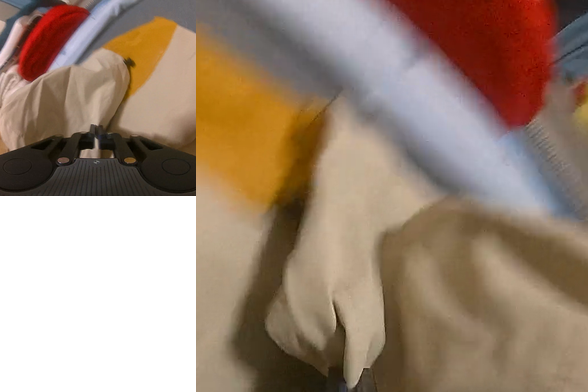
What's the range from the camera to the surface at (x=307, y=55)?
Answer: 403 millimeters
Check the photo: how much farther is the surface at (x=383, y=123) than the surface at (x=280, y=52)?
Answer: 76 millimeters
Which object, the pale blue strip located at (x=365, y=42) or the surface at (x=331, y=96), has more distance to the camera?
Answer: the pale blue strip located at (x=365, y=42)
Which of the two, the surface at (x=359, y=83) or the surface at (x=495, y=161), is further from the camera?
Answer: the surface at (x=495, y=161)
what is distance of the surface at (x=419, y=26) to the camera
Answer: 607 millimeters
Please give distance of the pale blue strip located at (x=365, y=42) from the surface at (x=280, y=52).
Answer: 135 millimeters
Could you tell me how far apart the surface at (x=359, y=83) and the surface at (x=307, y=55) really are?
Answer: 63 millimeters
